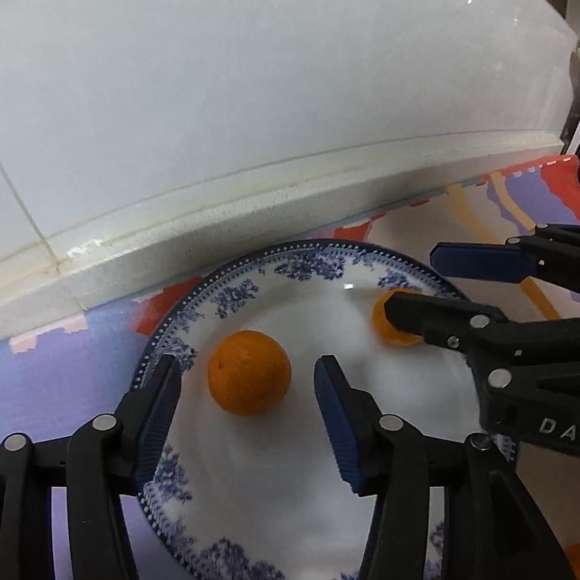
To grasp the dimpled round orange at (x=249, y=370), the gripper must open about 3.8 cm.
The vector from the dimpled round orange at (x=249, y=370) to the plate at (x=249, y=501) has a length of 6.5 cm.
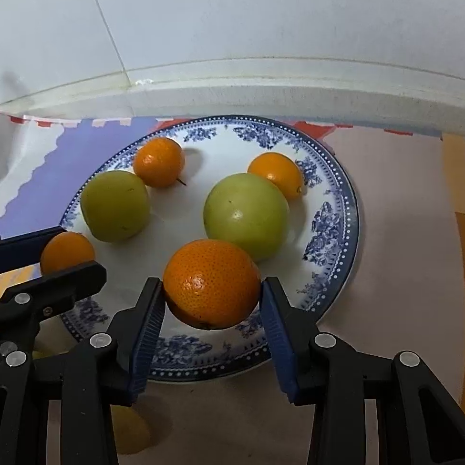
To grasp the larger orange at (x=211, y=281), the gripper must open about 3.7 cm.
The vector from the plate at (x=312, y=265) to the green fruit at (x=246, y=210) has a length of 4.8 cm.
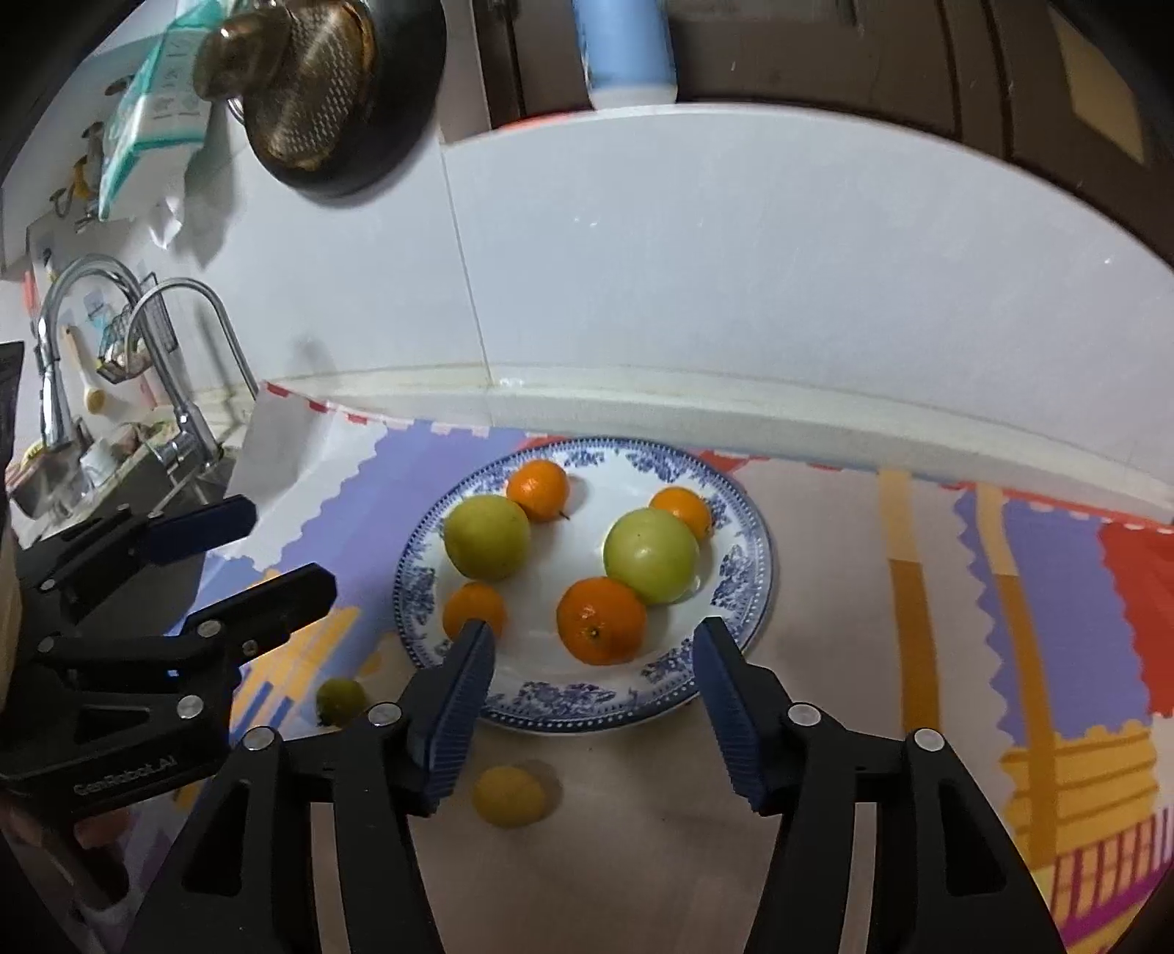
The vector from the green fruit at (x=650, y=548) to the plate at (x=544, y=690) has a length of 8.4 cm.
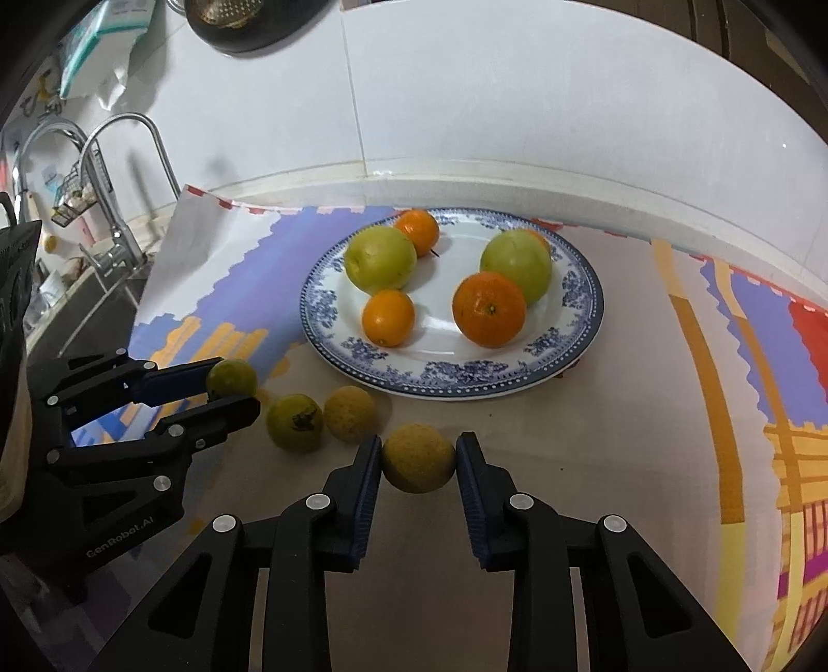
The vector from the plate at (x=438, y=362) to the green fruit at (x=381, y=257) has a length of 7.9 cm.
